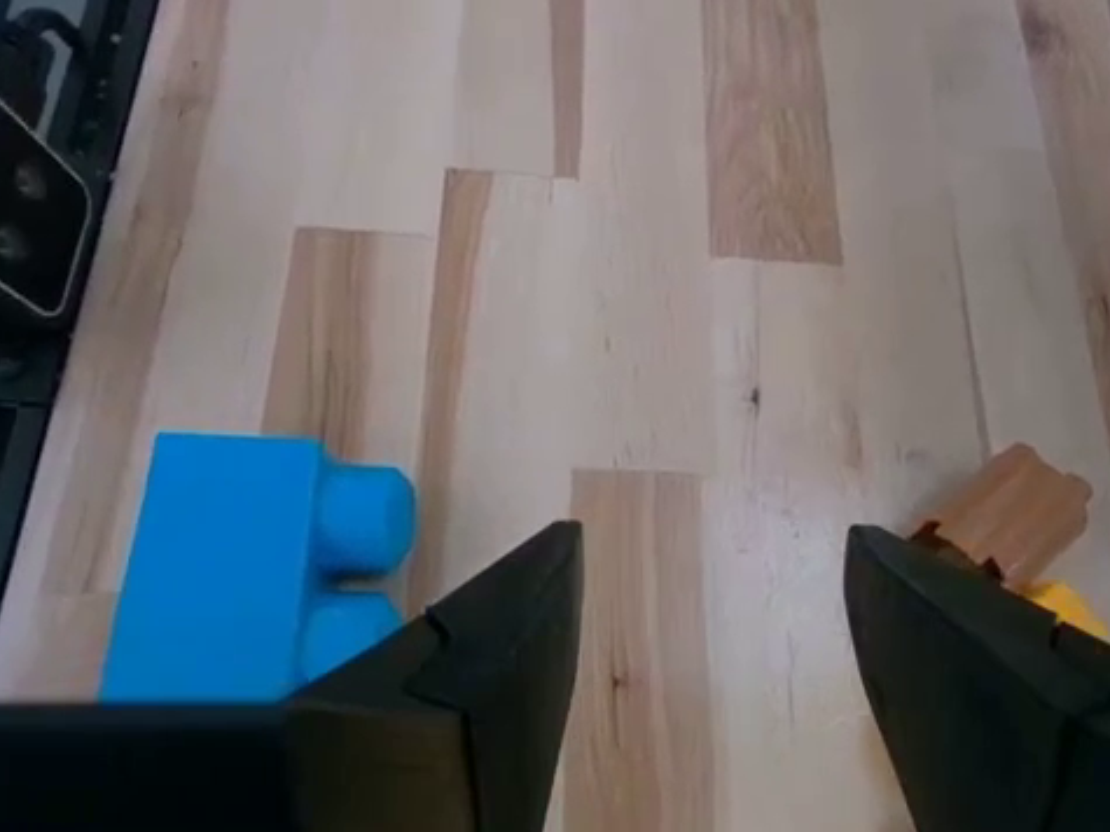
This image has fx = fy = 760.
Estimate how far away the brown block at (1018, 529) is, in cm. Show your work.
Real span ≈ 2.9 cm
Edges: (972, 480), (1049, 561)
Apparent span = √((1049 − 972)² + (561 − 480)²) = 112 px
Distance = focal length × real span / apparent span = 760 × 2.9 / 112 = 19.7 cm
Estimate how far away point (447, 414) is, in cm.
22.2
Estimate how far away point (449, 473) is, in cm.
21.6
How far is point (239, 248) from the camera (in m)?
0.229
